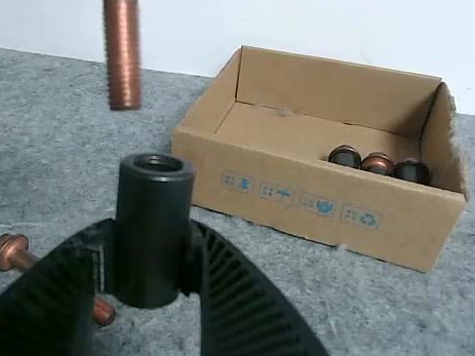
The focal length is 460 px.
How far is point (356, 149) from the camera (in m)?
0.348
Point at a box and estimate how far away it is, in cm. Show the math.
Location: (406, 226)
Endpoints: (191, 106), (464, 184)
Size in the image = √((464 − 191)² + (184 − 106)²) = 284 px
Physical size ≈ 15.7 cm
Depth = focal length × physical size ÷ size in the image = 460 × 15.7 ÷ 284 = 25.4 cm
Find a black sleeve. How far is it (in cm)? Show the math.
Location: (153, 226)
Endpoints: (132, 306), (166, 155)
Size in the image = √((166 − 132)² + (306 − 155)²) = 155 px
Physical size ≈ 3.9 cm
Depth = focal length × physical size ÷ size in the image = 460 × 3.9 ÷ 155 = 11.6 cm
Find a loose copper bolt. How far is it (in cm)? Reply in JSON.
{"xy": [12, 251], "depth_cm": 24.2}
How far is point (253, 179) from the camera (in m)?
0.261
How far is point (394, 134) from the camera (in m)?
0.367
